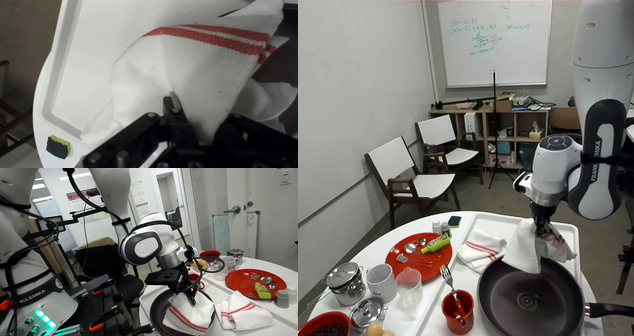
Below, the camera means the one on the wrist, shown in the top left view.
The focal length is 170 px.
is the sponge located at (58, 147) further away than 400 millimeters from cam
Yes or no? yes
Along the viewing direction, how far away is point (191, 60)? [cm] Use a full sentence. The distance from the camera to point (191, 60) is 14.7 centimeters.
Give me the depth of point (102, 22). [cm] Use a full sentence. Looking through the camera, point (102, 22) is about 33.9 centimeters away.
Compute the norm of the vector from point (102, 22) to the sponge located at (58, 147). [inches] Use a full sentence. The vector from point (102, 22) to the sponge located at (58, 147) has a length of 14.3 inches.
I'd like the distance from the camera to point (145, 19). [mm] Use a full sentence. Point (145, 19) sits 319 millimeters from the camera.
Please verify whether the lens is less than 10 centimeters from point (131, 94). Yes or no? no
